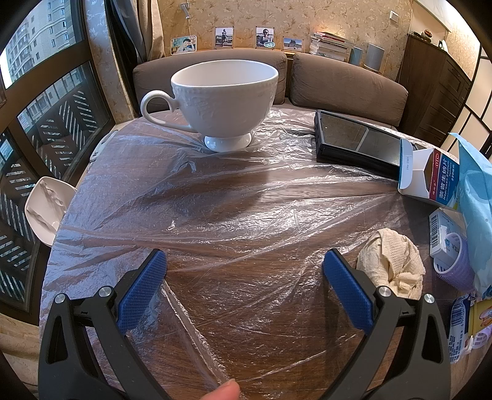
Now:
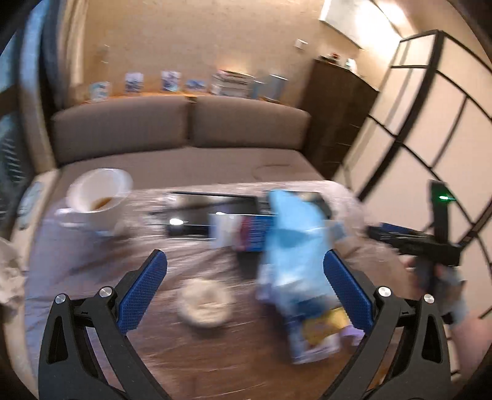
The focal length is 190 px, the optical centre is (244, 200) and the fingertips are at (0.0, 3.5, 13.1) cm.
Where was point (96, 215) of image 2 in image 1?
[228, 91]
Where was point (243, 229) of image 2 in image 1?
[435, 167]
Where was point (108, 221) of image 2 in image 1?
[241, 115]
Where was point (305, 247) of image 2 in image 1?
out of view
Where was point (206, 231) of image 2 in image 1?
[370, 164]
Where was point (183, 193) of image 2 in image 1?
[331, 115]
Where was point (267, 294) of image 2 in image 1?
[450, 267]
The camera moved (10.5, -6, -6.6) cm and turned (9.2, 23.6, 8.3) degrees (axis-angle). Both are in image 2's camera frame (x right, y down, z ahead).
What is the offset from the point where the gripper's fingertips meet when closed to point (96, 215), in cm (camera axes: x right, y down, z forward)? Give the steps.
Match in image 1: (228, 91)
Lens distortion: too large to triangulate
Estimated depth ≈ 16.0 cm
Right of the camera ≈ -16.2 cm
Down from the camera ≈ 1.6 cm
Offset = (right, down, depth) − fingertips = (-16.2, 1.6, 16.0) − (0.0, 3.5, 13.1) = (-16.2, -1.9, 2.9) cm
Between the fingers? no
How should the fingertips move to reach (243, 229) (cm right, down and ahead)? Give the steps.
Match in image 1: (435, 167)
Lens distortion: too large to triangulate
Estimated depth ≈ 21.9 cm
Right of the camera = (x − centre x) × depth ÷ focal length = (243 − 244) × 21.9 ÷ 190 = -0.1 cm
Down from the camera = (y − centre y) × depth ÷ focal length = (229 − 200) × 21.9 ÷ 190 = 3.3 cm
Offset = (right, down, depth) − fingertips = (-0.1, 3.3, 21.9) − (0.0, 3.5, 13.1) = (-0.1, -0.2, 8.8) cm
Between the fingers? no
